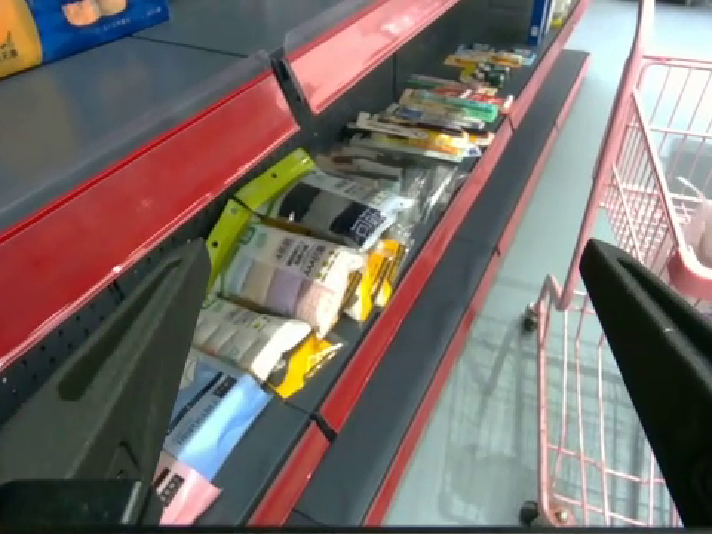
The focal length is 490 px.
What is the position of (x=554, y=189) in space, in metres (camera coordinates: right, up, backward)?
(0.700, 0.274, -1.742)

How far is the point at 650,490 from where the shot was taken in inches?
37.94

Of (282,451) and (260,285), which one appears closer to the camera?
(282,451)

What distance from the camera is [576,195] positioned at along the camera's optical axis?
1.73 meters

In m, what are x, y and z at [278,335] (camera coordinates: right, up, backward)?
(-0.100, -0.088, -0.618)

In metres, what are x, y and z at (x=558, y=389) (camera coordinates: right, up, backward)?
(0.481, -0.294, -1.159)

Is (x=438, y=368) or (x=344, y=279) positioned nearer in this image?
(x=344, y=279)

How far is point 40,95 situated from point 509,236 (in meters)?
1.30

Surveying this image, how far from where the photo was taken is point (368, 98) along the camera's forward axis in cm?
111.5

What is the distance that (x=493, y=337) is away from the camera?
126.5 cm

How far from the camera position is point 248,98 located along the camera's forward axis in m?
0.28

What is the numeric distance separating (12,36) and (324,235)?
454 millimetres

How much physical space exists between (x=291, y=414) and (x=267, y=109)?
1.310ft

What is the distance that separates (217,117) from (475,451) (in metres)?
0.98

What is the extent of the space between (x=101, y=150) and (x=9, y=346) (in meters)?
0.09

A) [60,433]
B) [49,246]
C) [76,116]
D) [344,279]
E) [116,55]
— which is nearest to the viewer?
[60,433]

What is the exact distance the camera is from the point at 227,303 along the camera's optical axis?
68.9 centimetres

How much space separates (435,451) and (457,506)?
0.381ft

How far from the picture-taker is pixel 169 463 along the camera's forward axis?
49.9cm

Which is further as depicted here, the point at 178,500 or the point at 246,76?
the point at 178,500

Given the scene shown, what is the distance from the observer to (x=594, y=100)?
2265 millimetres

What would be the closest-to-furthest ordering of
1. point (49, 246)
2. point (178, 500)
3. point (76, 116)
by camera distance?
point (49, 246) → point (76, 116) → point (178, 500)

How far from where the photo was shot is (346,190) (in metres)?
0.74
